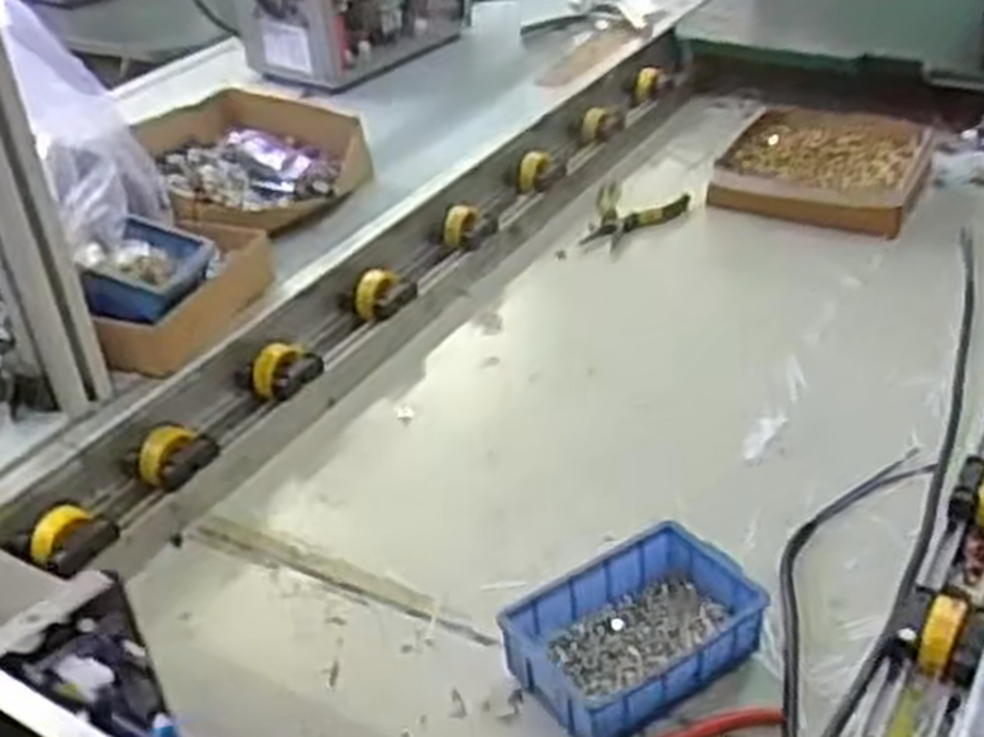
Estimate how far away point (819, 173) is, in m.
1.318
